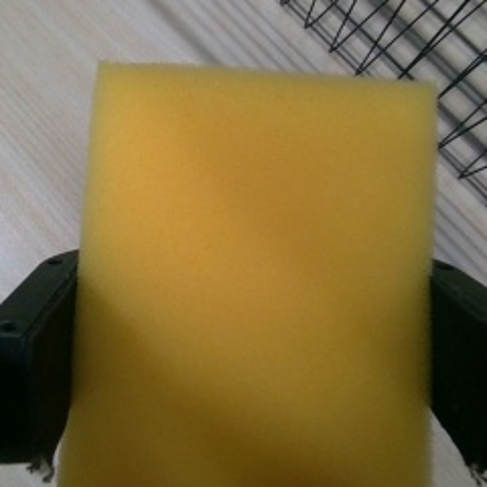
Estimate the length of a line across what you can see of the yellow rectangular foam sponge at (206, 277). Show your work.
True size ≈ 6.6 cm
Endpoints: (80, 275), (427, 283)
Size in the image = sqrt((427 - 80)^2 + (283 - 275)^2) = 347 px
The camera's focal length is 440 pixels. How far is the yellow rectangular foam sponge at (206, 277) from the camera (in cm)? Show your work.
Depth = focal length * true size / size in the image = 440 * 6.6 / 347 = 8.4 cm
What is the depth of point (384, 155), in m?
0.083
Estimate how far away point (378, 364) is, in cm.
8.1
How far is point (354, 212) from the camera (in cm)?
8.2
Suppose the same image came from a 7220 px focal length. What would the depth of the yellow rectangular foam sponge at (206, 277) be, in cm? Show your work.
Depth = focal length * true size / size in the image = 7220 * 6.6 / 347 = 137.3 cm
